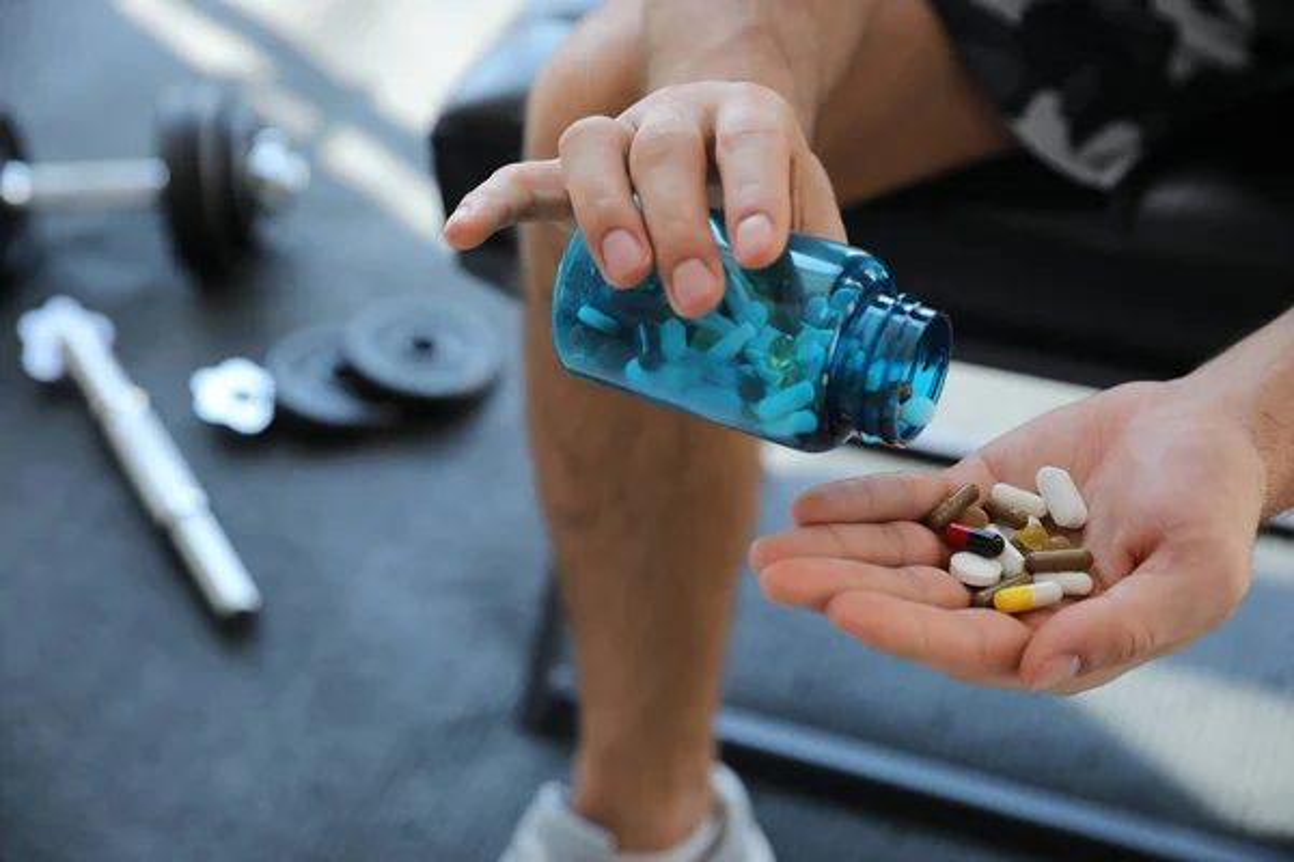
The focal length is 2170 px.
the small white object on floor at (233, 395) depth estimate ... 1445 millimeters
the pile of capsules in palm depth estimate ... 785 millimeters
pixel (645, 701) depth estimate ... 1020 millimeters
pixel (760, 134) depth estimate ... 734 millimeters
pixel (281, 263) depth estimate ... 1620 millimeters
